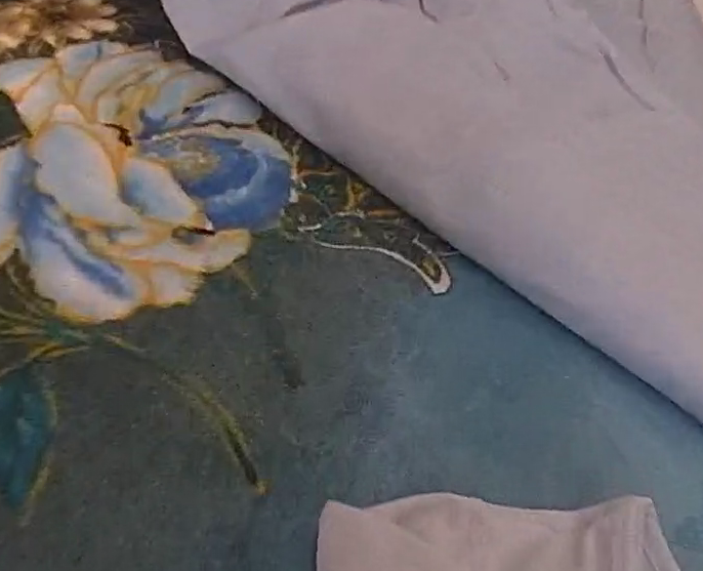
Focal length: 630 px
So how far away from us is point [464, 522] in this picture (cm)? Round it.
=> around 23 cm
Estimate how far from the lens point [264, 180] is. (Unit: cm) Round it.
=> around 34 cm
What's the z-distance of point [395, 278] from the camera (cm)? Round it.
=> around 33 cm
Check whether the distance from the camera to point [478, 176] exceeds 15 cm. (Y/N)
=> Y
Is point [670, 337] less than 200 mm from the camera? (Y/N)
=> N
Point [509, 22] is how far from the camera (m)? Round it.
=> around 0.45 m
